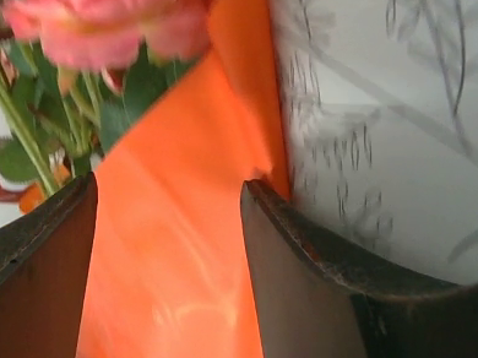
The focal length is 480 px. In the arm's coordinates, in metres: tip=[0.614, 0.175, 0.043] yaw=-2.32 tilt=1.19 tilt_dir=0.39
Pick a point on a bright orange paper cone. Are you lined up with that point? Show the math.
Bright orange paper cone: pixel (169, 347)
Spot straight below the gripper: (210, 176)
Gap right in the picture ≈ -0.023 m
Gap up in the picture ≈ -0.106 m
Picture right, in the arm's axes = (cos(yaw), sin(yaw)) = (cos(-2.32), sin(-2.32)) = (-0.681, -0.732)
Picture up, in the arm's axes = (-sin(yaw), cos(yaw)) = (0.732, -0.681)
Move = gap right * picture right + gap up * picture up = -0.023 * (-0.681, -0.732) + (-0.106) * (0.732, -0.681) = (-0.062, 0.089) m
Goal = tip + move = (0.614, 0.175) + (-0.062, 0.089) = (0.552, 0.264) m
Length of the move = sqrt((-0.062)^2 + 0.089^2) = 0.108 m
Lined up (within 0.02 m)? 0.108 >= 0.02, so no
